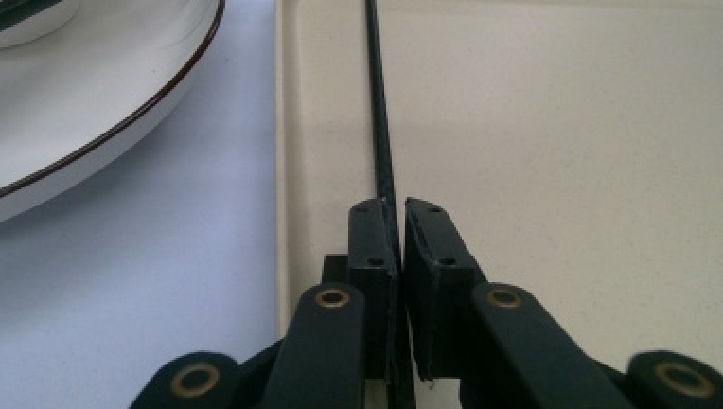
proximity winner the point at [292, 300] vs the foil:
No foil visible.
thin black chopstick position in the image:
[379, 125]
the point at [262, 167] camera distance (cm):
13.0
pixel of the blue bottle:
Not in the image.
